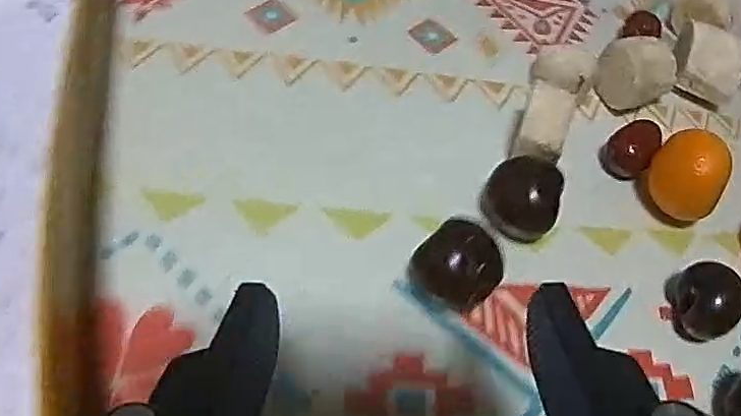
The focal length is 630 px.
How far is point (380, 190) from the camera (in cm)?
20.9
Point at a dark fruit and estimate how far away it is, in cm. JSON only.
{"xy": [457, 264], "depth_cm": 17.2}
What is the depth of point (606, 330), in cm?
19.0
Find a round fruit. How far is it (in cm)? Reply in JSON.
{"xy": [689, 173], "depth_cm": 20.7}
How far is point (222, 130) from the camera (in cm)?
21.1
